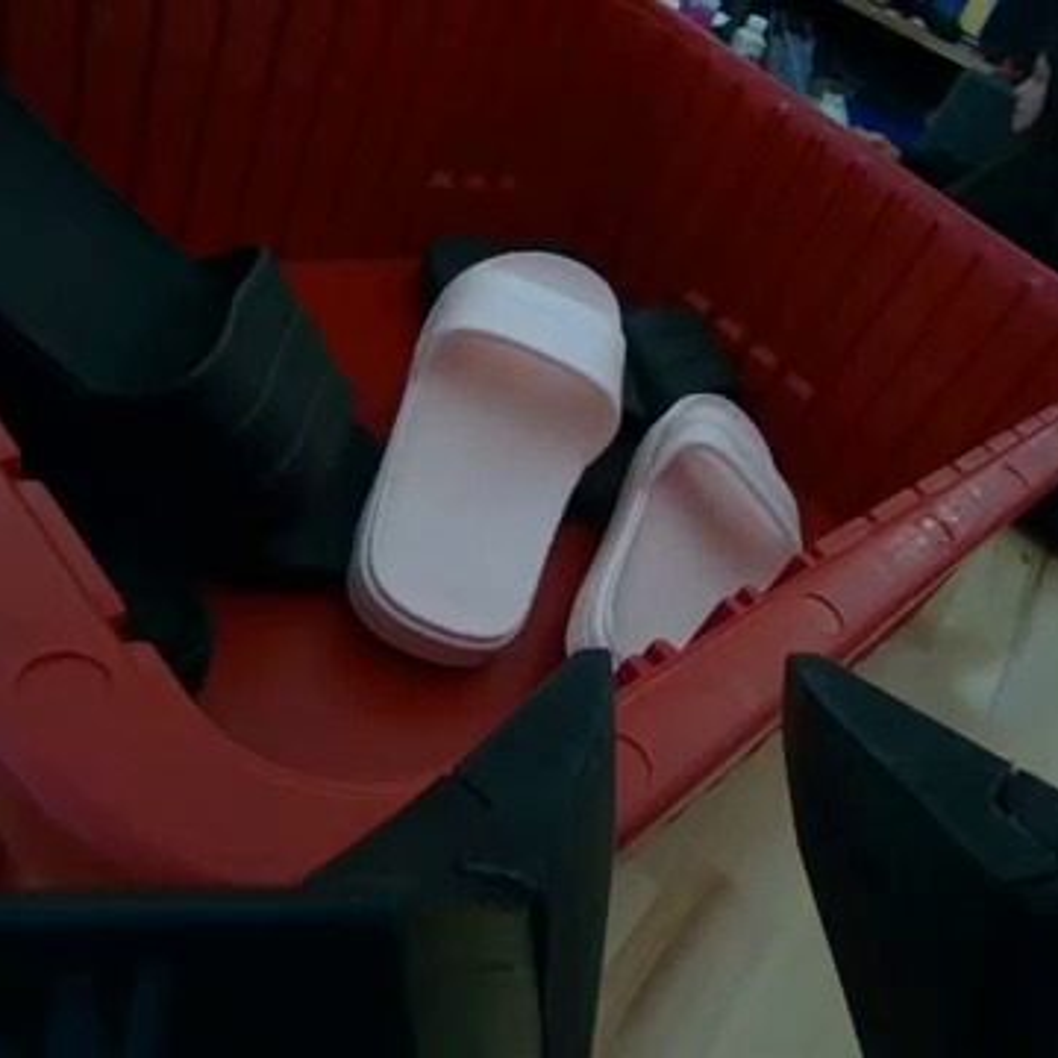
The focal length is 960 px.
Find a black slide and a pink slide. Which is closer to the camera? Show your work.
Black slide: at (160, 380), depth ≈ 34.2 cm
Pink slide: at (506, 424), depth ≈ 43.9 cm
Compare the depths: 34.2 < 43.9
Closer: black slide
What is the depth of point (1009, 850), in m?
0.062
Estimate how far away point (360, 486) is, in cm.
41.2
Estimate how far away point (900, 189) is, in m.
0.561
